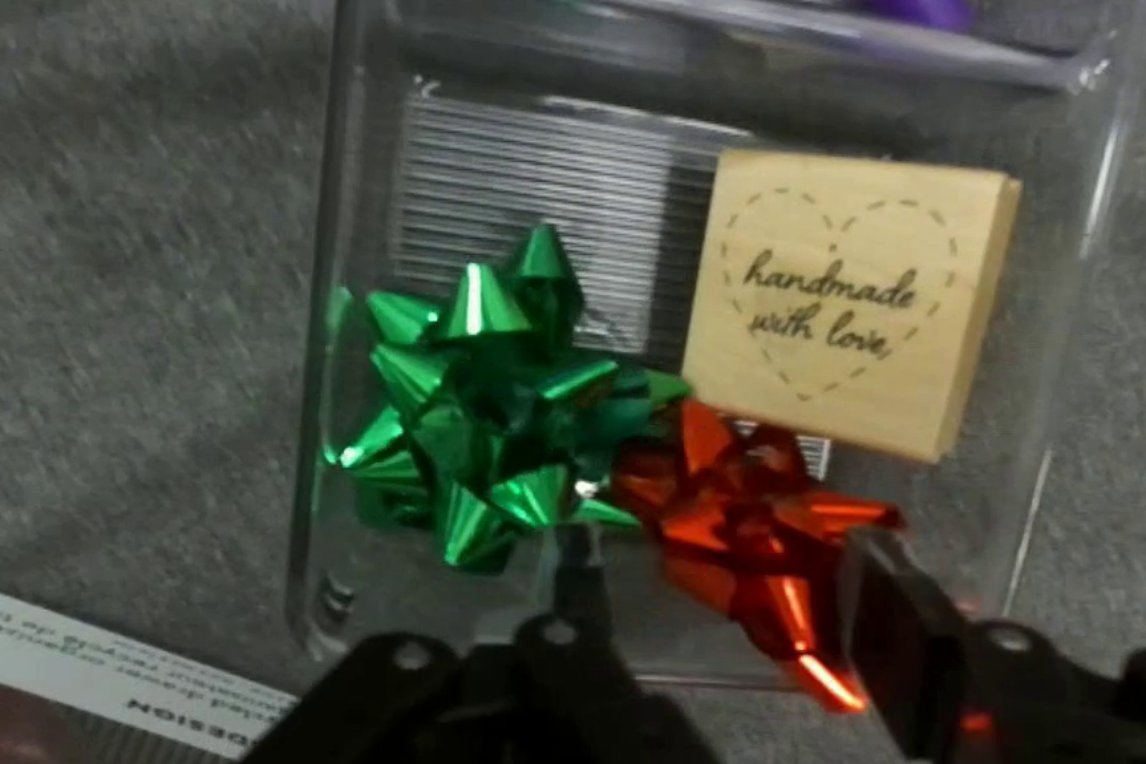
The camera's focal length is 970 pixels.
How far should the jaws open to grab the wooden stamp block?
2.1 in.

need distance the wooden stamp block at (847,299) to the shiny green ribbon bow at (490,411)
2.7 in.

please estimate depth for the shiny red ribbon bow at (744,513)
6.9 in.

